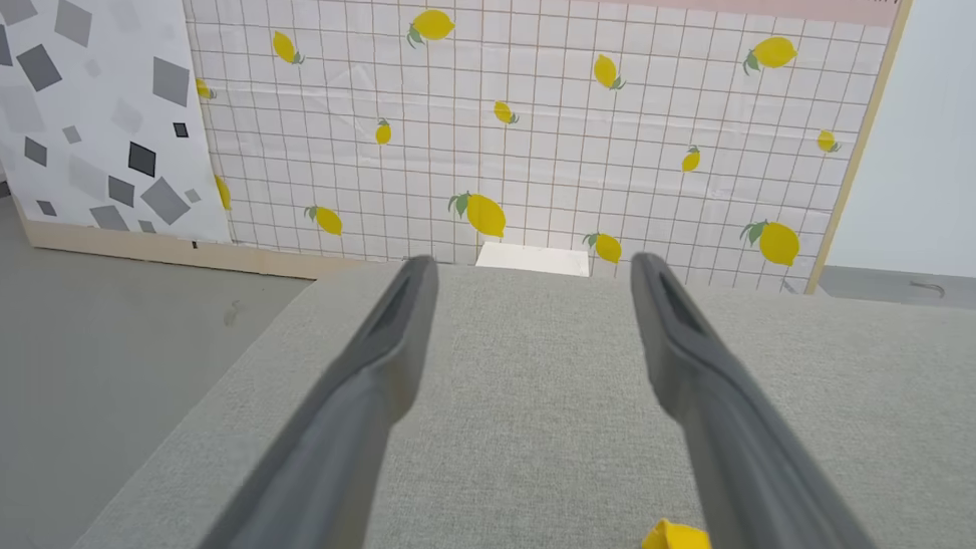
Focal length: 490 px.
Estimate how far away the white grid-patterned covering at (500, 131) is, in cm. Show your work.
Real span ~ 121.5 cm
Opposite edges: (206, 109), (848, 159)
Span in pixels = sqrt((848 - 206)**2 + (159 - 109)**2) = 644 px
Distance = focal length * real span / span in pixels = 490 * 121.5 / 644 = 92.4 cm
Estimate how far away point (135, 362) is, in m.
0.841
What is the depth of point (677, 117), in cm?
87.7
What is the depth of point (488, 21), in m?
0.832
